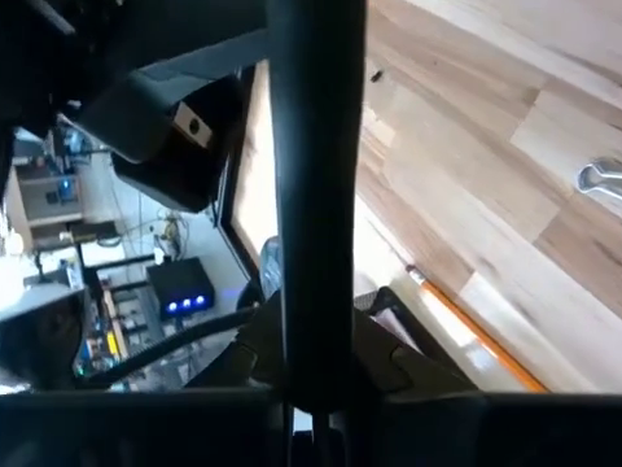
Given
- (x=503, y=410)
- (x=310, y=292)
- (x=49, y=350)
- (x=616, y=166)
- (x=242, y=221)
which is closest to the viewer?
(x=503, y=410)

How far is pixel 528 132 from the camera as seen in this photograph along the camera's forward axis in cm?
26.4

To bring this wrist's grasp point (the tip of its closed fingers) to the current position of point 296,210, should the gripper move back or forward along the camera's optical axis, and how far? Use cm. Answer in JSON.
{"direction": "back", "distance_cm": 4.9}

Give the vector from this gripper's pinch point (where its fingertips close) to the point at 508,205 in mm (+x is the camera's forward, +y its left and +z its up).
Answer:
(173, -127, 38)

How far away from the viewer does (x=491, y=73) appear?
27.5 cm

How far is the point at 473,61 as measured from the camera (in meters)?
0.285

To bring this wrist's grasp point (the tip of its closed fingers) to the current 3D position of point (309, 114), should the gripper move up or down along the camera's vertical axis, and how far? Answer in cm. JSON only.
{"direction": "up", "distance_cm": 3.6}

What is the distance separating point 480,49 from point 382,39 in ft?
0.304

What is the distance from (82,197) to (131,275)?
155.6 centimetres

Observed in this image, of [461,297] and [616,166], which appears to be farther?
[461,297]

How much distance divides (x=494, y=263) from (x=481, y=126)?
0.093 m

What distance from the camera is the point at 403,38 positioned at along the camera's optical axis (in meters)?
0.329

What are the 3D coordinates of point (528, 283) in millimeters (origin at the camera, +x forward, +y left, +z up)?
(281, -139, -32)

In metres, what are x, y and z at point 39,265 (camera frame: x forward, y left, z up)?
(4.263, 2.935, -0.343)

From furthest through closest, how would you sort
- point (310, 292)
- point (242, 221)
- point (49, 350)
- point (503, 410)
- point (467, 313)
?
point (242, 221) > point (49, 350) > point (467, 313) > point (310, 292) > point (503, 410)

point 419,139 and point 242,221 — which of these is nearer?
point 419,139

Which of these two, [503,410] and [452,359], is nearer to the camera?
[503,410]

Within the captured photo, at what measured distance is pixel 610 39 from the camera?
0.729ft

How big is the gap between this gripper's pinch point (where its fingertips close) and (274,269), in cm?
41.3

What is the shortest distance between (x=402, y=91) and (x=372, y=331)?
29.6 cm

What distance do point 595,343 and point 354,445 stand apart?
24.2 cm

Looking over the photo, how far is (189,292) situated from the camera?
142.53 inches

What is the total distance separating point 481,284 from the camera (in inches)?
12.25

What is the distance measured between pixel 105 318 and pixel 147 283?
53.2 centimetres

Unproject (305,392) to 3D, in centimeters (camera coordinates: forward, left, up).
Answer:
(6.9, 0.1, -2.6)

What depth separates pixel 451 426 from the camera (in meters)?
0.041

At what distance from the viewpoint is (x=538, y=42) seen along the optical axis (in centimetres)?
25.0
